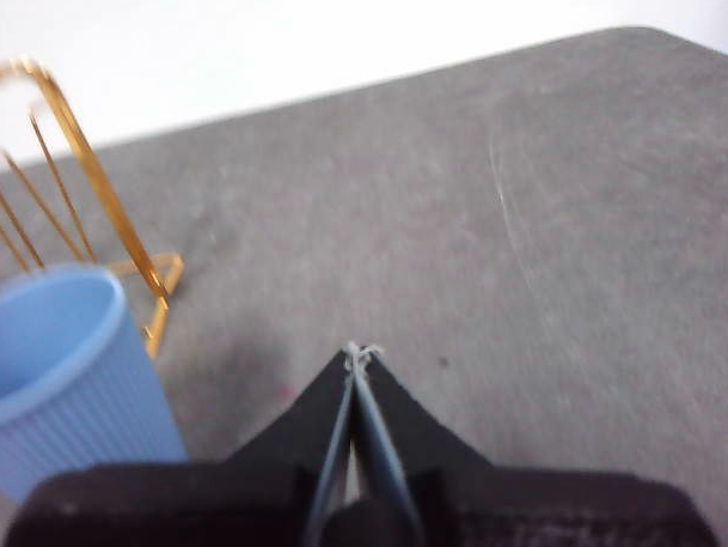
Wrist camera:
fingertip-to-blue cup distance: 12.0 cm
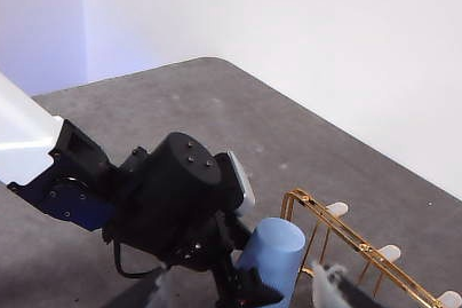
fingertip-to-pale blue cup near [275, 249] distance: 40.6 cm
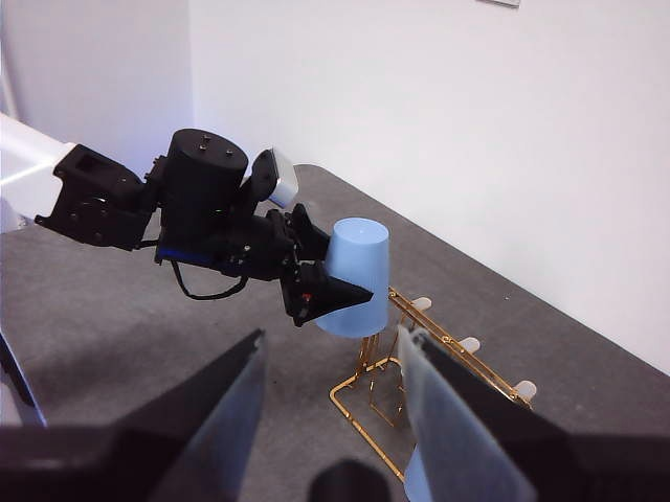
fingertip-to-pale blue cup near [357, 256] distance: 30.2 cm
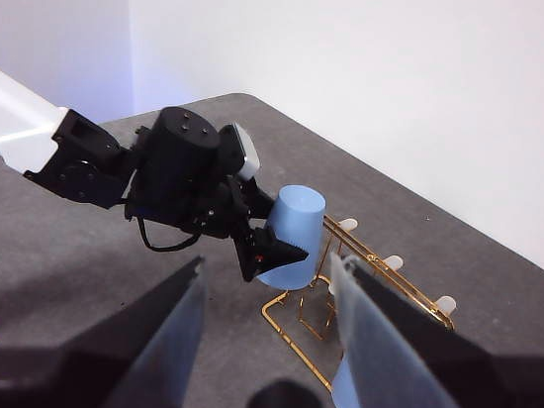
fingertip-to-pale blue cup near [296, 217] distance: 30.6 cm
